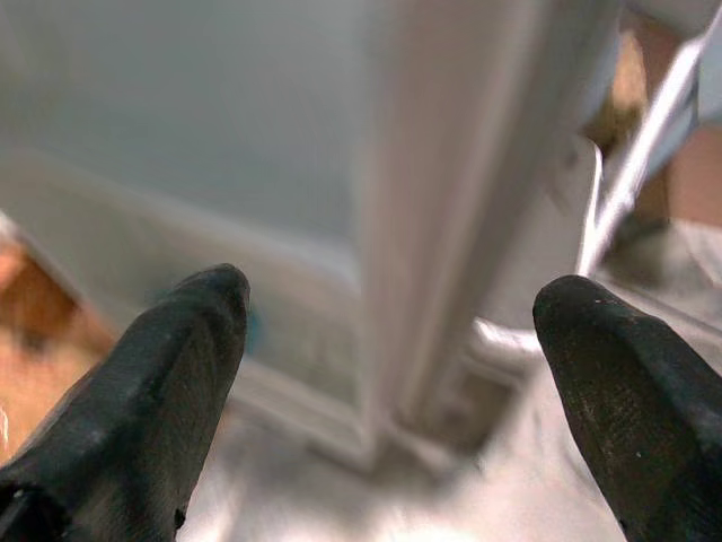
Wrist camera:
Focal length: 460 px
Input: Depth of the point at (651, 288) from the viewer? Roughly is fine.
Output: 37in
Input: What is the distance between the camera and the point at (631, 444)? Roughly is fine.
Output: 3in
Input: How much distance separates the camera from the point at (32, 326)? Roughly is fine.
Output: 34in
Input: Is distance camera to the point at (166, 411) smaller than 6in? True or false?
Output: true
